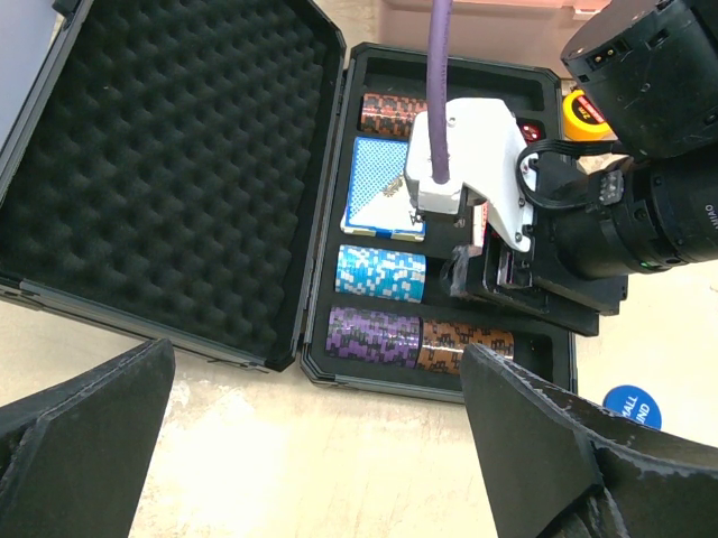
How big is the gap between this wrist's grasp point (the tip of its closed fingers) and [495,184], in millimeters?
140

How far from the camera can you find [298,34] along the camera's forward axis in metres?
0.45

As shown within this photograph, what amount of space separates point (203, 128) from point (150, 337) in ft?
0.51

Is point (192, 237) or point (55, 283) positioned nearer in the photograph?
point (55, 283)

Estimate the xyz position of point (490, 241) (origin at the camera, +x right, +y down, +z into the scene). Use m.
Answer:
(0.073, -0.015, 0.273)

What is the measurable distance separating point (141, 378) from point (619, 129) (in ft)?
0.66

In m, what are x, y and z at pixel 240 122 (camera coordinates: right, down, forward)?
(-0.094, -0.116, 0.379)

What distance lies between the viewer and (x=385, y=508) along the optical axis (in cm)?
37.4

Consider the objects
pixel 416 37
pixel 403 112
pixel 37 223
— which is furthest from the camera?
pixel 416 37

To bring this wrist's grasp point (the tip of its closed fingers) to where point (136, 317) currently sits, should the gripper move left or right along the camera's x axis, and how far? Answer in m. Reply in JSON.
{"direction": "left", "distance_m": 0.113}

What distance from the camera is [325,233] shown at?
39.7 cm

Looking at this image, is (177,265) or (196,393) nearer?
(177,265)

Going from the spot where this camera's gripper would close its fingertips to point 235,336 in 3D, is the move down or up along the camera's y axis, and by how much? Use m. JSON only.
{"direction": "down", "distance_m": 0.023}

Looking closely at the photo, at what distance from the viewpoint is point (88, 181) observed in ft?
0.91

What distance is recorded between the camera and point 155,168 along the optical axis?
1.031 ft

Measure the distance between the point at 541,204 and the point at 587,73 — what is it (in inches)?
3.12

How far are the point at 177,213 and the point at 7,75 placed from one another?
0.33 meters

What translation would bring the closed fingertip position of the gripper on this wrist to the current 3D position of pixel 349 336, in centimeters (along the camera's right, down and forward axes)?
(0.6, 2.4, 20.6)

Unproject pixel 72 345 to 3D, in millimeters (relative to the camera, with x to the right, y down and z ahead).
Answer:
(-244, 65, 400)

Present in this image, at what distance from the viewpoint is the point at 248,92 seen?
1.277 feet

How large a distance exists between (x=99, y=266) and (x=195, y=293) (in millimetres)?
68

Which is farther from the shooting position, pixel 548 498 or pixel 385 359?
pixel 385 359

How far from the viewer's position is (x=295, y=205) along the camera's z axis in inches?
16.08

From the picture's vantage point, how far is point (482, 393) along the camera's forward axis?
127 mm

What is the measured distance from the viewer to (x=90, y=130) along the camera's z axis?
27.9cm

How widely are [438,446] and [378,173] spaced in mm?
232

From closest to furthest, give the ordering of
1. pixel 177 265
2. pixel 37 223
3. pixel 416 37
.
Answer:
pixel 37 223 < pixel 177 265 < pixel 416 37
